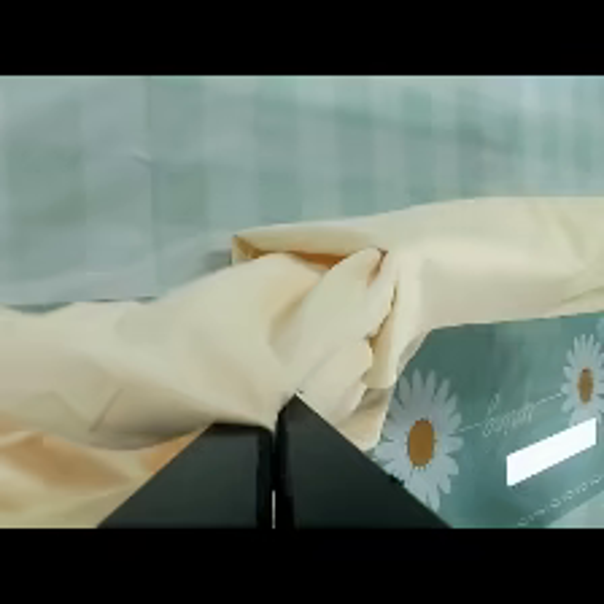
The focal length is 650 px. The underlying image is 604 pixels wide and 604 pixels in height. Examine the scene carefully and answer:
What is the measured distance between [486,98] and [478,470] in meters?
0.35

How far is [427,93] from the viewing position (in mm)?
543

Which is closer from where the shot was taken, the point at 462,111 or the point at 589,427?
the point at 462,111

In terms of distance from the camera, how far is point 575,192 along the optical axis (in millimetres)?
732

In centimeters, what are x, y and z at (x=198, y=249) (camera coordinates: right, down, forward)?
(-4.9, -3.7, 38.6)

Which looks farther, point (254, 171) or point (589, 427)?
point (589, 427)

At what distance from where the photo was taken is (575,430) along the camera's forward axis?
72.9 cm

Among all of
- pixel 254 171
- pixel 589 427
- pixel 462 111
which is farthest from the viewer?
pixel 589 427

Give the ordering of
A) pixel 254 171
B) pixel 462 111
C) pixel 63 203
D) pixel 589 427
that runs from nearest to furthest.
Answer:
1. pixel 63 203
2. pixel 254 171
3. pixel 462 111
4. pixel 589 427

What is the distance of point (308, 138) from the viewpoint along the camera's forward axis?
17.66 inches

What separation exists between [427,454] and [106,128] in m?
0.36

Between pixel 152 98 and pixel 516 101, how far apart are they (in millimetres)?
422

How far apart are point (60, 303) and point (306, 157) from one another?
0.20 meters

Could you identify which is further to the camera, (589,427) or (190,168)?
(589,427)

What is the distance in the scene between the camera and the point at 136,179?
35.9 centimetres

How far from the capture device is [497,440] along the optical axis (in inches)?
24.16

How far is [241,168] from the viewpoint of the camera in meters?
0.41

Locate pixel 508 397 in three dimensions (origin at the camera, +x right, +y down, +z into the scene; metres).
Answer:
(0.220, 0.083, 0.628)

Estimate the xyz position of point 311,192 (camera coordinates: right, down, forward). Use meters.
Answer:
(0.021, -0.083, 0.450)

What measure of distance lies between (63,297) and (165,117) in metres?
0.12

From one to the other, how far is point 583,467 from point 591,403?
0.249ft

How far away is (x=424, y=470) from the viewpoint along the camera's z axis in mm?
535

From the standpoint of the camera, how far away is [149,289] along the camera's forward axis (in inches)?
14.30
